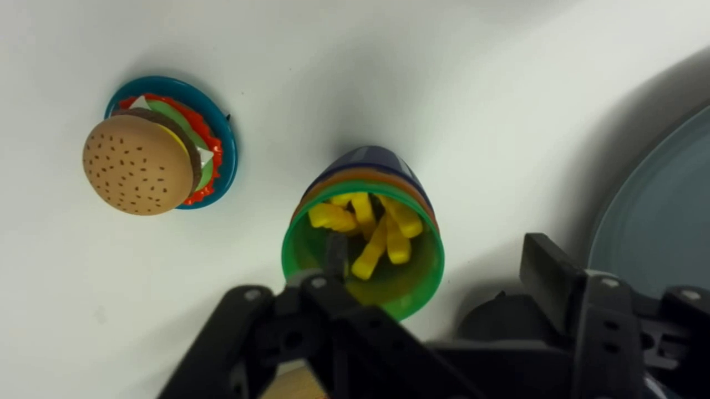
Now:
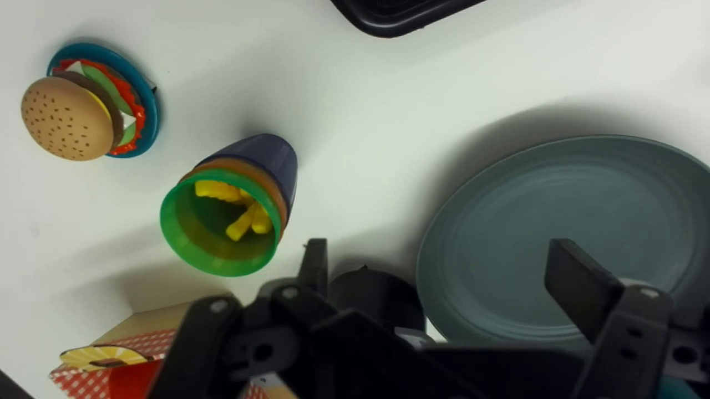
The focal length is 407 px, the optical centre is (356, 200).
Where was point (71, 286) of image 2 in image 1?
[146, 374]
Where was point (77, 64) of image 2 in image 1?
[142, 99]
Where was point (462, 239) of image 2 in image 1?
[632, 235]
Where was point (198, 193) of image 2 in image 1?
[315, 223]
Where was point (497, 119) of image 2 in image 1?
[665, 70]
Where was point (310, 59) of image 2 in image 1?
[415, 41]
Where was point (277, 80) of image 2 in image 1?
[375, 76]
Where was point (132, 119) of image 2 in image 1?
[209, 155]
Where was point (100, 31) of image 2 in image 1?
[162, 61]
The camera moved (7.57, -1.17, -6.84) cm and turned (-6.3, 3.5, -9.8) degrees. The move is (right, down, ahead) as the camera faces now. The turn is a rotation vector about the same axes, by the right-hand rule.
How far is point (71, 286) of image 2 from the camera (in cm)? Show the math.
Match in image 1: (146, 374)
Lens distortion: small
Without the rotation = (146, 374) rotated by (6.3, -3.5, 9.8) degrees = (99, 289)
Disparity in x = 99 - 71 = 28 px
Pixels from centre = 99 - 356 = -257 px
Depth = (focal length · move right - pixels from centre · move ahead) / disparity = (407 · 7.57 - (-257) · (-6.84)) / 28 = (3080.99 - 1757.88) / 28 = 1323.11 / 28 = 47.3 cm
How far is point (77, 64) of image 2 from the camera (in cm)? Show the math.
Match in image 1: (142, 99)
Lens distortion: small
Without the rotation = (142, 99) rotated by (6.3, -3.5, 9.8) degrees = (126, 5)
Disparity in y = 5 - 64 = -59 px
Pixels from centre = 5 - 200 = -195 px
Depth = (focal length · move down - pixels from centre · move ahead) / disparity = (407 · (-1.17) - (-195) · (-6.84)) / (-59) = (-476.19 - 1333.8) / (-59) = -1809.99 / (-59) = 30.7 cm
